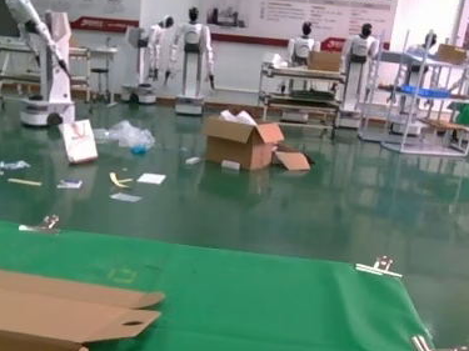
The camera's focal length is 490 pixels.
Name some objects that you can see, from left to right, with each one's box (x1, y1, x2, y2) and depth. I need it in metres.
- metal binder clip: [19, 215, 60, 235], 0.913 m
- clear plastic bag: [94, 120, 155, 152], 5.011 m
- white humanoid robot: [121, 16, 174, 105], 6.670 m
- white humanoid robot: [165, 7, 215, 115], 6.402 m
- white humanoid robot: [286, 21, 316, 66], 6.472 m
- white humanoid robot: [341, 24, 379, 114], 6.233 m

